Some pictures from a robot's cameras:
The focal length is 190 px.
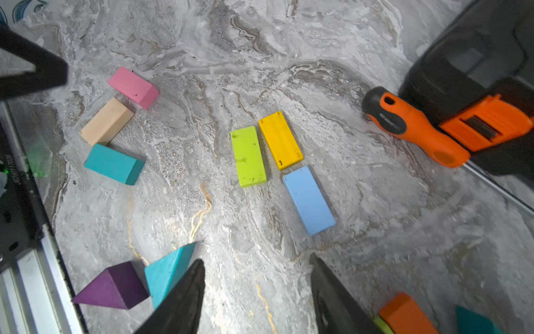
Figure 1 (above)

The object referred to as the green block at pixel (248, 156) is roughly 0.061 m long.
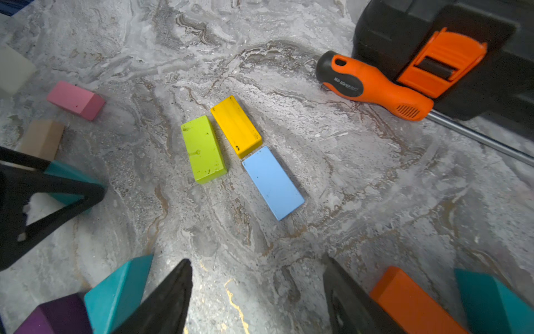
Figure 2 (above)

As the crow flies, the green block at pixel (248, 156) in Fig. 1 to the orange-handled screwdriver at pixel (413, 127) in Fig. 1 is 0.170 m.
